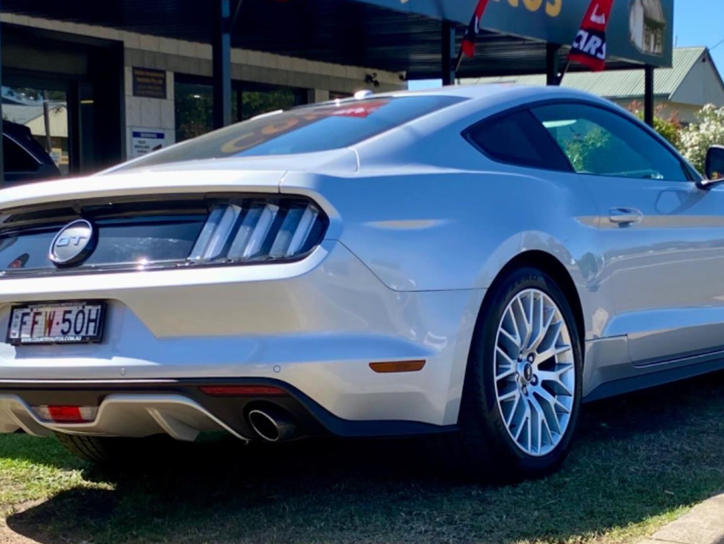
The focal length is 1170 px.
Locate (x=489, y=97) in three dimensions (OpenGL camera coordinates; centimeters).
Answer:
(51, 70, -469)

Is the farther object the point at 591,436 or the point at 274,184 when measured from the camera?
the point at 591,436

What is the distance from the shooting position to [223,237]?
3699 millimetres

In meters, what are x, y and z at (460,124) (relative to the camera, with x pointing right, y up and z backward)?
(0.37, 0.56, -4.41)

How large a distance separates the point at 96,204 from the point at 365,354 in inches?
41.8

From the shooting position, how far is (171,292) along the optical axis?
12.0 ft

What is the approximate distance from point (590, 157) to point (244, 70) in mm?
10417

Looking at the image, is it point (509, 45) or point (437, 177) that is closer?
point (437, 177)

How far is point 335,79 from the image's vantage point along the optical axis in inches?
657

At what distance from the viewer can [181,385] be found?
364cm

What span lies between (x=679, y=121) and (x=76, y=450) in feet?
154

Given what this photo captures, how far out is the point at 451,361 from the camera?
384 centimetres

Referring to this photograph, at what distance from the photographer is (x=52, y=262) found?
156 inches

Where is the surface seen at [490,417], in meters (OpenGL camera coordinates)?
(0.44, -0.49, -3.96)

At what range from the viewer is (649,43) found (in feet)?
51.0

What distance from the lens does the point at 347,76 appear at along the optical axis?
16.9 m

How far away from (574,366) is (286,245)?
1395 millimetres

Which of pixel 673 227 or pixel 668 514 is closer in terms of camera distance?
pixel 668 514

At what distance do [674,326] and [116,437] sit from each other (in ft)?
8.06

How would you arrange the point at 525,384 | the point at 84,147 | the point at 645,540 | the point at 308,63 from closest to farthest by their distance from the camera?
the point at 645,540, the point at 525,384, the point at 84,147, the point at 308,63

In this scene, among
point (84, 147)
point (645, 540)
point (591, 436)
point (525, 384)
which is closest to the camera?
point (645, 540)

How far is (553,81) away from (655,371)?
9.32 metres

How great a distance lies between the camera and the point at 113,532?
394 centimetres
